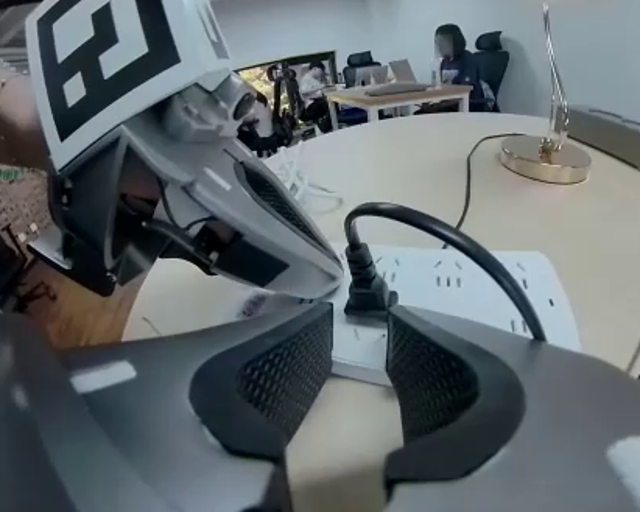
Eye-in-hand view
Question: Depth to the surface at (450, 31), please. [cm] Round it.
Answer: Approximately 97 cm

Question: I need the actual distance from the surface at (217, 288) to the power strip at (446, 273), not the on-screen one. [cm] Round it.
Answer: Approximately 20 cm

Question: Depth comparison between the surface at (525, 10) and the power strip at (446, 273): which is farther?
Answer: The surface at (525, 10)

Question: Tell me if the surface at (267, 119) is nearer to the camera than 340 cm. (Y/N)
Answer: Y

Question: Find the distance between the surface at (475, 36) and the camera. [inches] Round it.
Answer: Approximately 45 in

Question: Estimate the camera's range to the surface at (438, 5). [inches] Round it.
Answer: Approximately 50 in

